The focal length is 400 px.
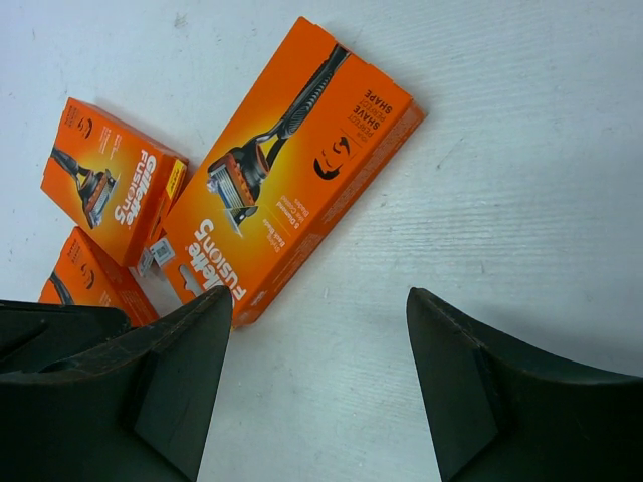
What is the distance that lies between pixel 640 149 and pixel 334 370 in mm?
186

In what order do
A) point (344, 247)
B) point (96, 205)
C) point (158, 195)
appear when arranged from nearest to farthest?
1. point (344, 247)
2. point (158, 195)
3. point (96, 205)

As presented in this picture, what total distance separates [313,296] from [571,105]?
0.168 m

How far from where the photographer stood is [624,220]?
0.167m

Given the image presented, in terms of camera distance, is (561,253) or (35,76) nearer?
(561,253)

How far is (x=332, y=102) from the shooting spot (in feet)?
0.729

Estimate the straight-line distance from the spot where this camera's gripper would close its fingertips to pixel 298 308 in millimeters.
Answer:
106

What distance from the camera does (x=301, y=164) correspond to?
229mm

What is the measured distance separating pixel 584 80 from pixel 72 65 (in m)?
0.492

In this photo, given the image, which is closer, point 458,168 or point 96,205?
point 458,168

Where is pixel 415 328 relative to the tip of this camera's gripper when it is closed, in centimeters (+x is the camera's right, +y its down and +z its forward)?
(3.6, 1.2, -1.3)

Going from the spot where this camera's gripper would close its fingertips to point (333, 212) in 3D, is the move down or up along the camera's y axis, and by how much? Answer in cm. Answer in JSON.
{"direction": "up", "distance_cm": 3.4}

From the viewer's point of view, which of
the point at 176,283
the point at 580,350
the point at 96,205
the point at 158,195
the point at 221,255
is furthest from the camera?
the point at 96,205

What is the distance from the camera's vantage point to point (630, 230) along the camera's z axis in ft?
0.543

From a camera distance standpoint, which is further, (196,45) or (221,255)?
(196,45)

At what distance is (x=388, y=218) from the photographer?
0.737 feet

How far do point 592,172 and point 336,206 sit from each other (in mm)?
124

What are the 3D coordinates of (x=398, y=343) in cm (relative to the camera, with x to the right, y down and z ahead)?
(4.3, 5.7, 21.6)

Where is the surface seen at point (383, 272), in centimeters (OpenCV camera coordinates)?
(3.6, 1.9, 22.4)

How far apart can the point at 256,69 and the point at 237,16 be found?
0.054m

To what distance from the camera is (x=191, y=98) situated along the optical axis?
325mm

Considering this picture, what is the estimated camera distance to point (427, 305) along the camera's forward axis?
0.120 meters

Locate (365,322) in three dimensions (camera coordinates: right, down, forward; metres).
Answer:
(0.026, 0.048, 0.227)

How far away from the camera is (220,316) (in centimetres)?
13.6

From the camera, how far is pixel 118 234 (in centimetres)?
32.2

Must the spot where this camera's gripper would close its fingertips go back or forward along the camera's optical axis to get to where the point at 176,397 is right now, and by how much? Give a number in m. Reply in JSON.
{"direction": "back", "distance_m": 0.053}

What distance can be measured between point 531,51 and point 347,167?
10.6 cm
